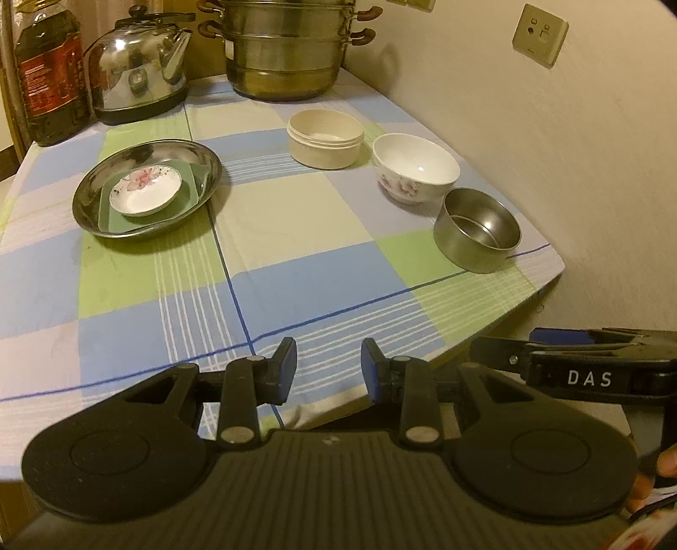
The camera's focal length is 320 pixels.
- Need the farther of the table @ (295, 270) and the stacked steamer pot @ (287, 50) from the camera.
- The stacked steamer pot.
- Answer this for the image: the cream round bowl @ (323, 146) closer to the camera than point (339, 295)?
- No.
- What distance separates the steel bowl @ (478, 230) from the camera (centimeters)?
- About 41 centimeters.
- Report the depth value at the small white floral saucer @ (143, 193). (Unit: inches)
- About 15 inches.
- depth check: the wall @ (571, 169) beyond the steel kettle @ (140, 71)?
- No.
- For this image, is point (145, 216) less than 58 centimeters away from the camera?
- Yes.
